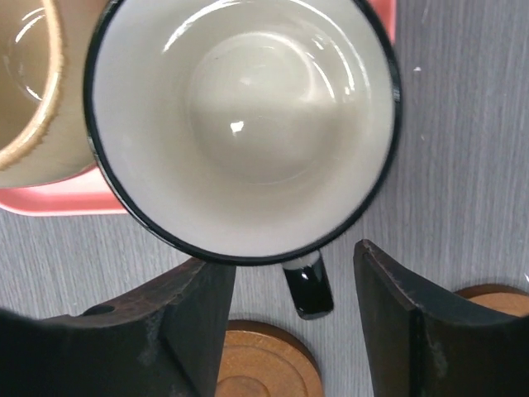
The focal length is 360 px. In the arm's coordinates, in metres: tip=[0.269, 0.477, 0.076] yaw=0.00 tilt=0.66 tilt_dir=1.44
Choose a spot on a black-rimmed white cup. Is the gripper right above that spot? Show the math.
Black-rimmed white cup: at (244, 123)
Spot straight below the gripper: (293, 246)
Gap right in the picture ≈ -0.017 m
Gap up in the picture ≈ 0.050 m
Picture right, in the arm's axes = (cos(yaw), sin(yaw)) = (cos(0.00), sin(0.00)) = (1.000, 0.000)
Picture up, in the arm's axes = (-sin(yaw), cos(yaw)) = (0.000, 1.000)
Move = gap right × picture right + gap up × picture up = -0.017 × (1.000, 0.000) + 0.050 × (0.000, 1.000) = (-0.017, 0.050) m
Target = tip + move = (0.269, 0.477) + (-0.017, 0.050) = (0.252, 0.527) m
Length of the move = √((-0.017)² + 0.050²) = 0.053 m
Lined up (within 0.02 m)? 0.053 ≥ 0.02, so no
